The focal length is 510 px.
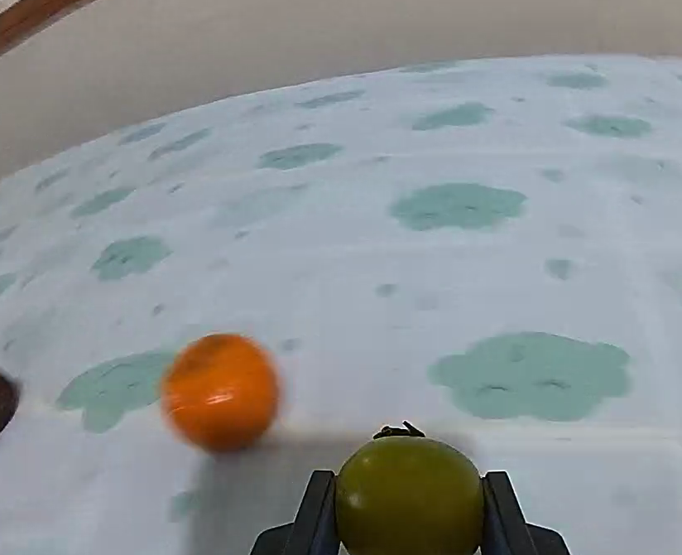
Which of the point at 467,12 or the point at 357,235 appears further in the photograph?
the point at 467,12

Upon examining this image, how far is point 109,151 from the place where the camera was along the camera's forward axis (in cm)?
55.3

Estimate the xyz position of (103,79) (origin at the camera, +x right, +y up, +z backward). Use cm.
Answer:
(-42.9, 36.4, -79.5)

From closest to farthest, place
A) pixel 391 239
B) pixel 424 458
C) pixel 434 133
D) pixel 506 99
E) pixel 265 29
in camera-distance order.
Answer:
pixel 424 458 → pixel 391 239 → pixel 434 133 → pixel 506 99 → pixel 265 29

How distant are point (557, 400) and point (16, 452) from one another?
23.8cm

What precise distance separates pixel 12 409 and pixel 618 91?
0.50 meters

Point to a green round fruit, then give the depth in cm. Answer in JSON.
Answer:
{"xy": [409, 511], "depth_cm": 9.6}

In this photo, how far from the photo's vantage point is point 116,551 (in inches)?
5.84

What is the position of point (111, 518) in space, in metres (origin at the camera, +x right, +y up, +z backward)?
(-0.088, -0.084, -0.160)

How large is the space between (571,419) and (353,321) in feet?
0.32

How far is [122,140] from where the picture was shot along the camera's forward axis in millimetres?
577

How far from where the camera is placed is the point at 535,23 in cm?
63.3

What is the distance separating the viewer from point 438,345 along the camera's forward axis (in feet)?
0.63

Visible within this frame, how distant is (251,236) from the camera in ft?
0.96

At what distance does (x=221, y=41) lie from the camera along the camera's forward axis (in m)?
0.73

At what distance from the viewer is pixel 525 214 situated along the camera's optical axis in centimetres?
25.0

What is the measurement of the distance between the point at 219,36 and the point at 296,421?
0.72 meters

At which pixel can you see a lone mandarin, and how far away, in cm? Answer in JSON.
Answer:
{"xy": [220, 393], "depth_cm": 15.9}

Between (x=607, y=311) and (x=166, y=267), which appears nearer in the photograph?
(x=607, y=311)
